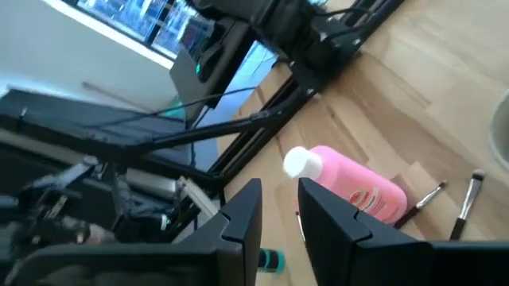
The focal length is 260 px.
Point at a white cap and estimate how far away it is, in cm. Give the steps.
Location: (303, 166)
Opposite edges: (284, 161), (322, 164)
Apparent span = √((322 − 284)² + (164 − 161)²) = 38 px
Actual span ≈ 3.2 cm
Depth = focal length × actual span ÷ apparent span = 260 × 3.2 ÷ 38 = 21.9 cm
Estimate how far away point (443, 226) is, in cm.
25.6
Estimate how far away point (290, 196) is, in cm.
43.3
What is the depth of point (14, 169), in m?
2.176
